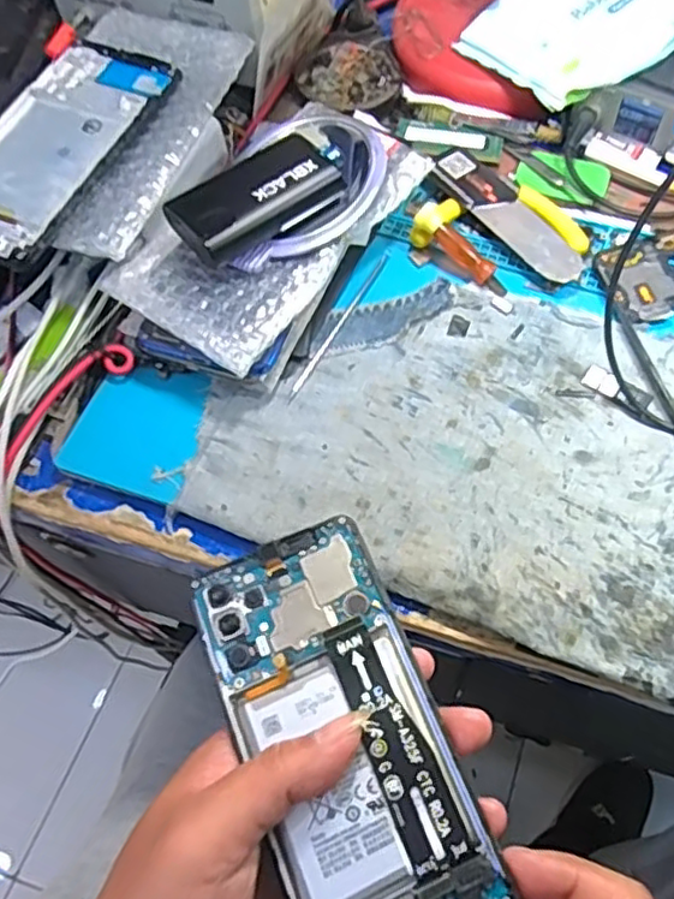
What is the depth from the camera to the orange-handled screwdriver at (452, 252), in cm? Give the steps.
Opposite edges: (445, 199), (501, 297)
Physical span across the view ≈ 6.5 cm
Span in pixels = sqrt((501 - 445)^2 + (297 - 199)^2) = 113 px
Focal length ≈ 720 px
Distance = focal length * physical span / span in pixels = 720 * 6.5 / 113 = 41.4 cm
